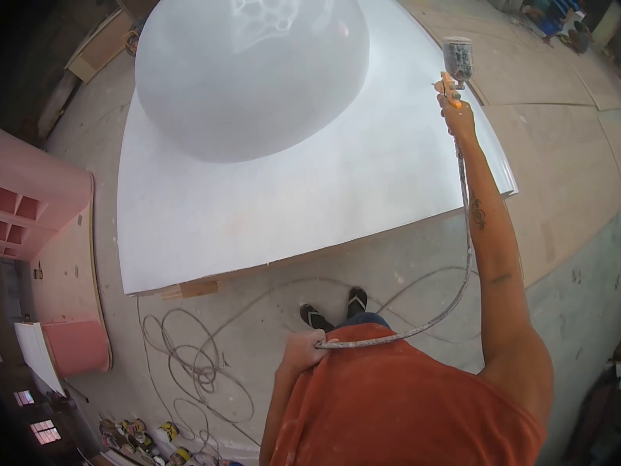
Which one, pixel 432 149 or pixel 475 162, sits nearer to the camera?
pixel 475 162

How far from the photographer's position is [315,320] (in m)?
1.393

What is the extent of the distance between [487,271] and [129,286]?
43.88 inches

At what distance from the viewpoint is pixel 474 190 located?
0.358 m

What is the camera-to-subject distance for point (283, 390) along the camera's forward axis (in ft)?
1.416

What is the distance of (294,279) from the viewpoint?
4.732ft

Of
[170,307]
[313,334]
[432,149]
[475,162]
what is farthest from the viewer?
[170,307]

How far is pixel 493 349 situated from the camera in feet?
0.650

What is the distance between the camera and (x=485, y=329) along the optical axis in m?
0.251

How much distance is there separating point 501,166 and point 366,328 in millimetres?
717

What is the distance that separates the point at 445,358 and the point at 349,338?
120.5cm

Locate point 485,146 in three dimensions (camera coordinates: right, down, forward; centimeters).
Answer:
(61.6, -30.1, 63.2)

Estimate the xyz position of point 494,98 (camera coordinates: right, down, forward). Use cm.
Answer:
(156.5, -115.2, 134.3)

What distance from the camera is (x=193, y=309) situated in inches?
60.29

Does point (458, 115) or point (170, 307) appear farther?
point (170, 307)

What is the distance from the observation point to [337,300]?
4.540 feet

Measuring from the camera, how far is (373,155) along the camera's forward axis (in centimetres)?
64.4

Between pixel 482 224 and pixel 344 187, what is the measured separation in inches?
15.00

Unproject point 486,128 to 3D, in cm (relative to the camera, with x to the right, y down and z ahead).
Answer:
(65.4, -38.7, 64.3)

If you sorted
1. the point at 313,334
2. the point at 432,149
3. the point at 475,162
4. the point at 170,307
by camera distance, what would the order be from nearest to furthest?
the point at 475,162, the point at 313,334, the point at 432,149, the point at 170,307

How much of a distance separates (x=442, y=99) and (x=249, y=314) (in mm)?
1546

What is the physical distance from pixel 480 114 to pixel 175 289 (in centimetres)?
135.1
